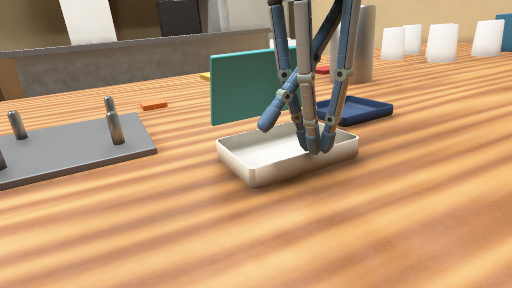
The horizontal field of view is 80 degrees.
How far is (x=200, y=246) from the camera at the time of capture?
0.851 feet

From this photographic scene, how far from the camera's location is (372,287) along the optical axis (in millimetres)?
205

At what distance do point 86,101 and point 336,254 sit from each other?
943 millimetres

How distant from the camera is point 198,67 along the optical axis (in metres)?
2.502

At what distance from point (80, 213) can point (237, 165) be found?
17.7cm

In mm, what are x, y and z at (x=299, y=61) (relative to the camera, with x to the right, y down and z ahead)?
(40, -76, 278)

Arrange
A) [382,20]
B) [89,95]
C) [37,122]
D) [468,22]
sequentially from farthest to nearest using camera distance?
[382,20]
[468,22]
[89,95]
[37,122]

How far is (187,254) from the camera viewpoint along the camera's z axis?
251 mm

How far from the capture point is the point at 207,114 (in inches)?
26.46

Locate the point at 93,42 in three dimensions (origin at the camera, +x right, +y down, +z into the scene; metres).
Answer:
(-1.172, -0.732, 2.193)

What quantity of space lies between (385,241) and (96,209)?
0.291m

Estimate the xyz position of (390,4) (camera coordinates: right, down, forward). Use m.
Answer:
(0.891, -0.924, 2.014)

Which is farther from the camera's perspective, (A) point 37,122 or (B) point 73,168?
(A) point 37,122

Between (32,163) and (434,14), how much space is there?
206.1 cm

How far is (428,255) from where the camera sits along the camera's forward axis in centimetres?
22.8

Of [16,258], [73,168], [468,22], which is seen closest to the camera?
[16,258]

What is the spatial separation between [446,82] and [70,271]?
867 mm

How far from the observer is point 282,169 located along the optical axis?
0.346 metres

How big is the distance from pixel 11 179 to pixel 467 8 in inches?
80.06

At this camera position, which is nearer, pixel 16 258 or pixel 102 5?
pixel 16 258

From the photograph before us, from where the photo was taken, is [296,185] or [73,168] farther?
[73,168]

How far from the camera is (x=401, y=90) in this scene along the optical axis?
28.89 inches

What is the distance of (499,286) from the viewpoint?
7.79 inches
